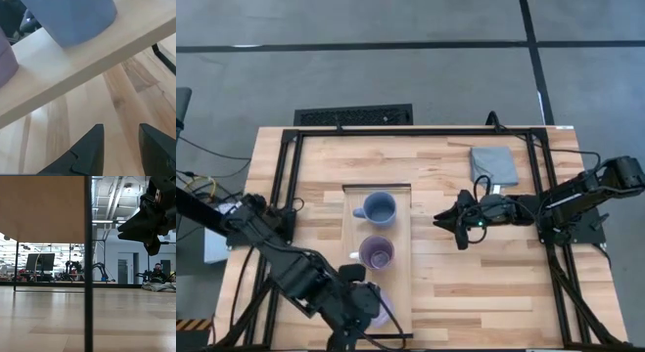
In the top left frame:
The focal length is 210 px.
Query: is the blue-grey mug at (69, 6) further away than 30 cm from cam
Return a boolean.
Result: False
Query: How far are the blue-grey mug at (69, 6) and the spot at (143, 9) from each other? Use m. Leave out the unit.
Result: 0.068
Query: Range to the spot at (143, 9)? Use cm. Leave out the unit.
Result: 19.0
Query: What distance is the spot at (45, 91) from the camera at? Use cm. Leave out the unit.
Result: 17.4
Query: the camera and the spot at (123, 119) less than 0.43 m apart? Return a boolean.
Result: True
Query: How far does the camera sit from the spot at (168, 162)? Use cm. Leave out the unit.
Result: 6.5
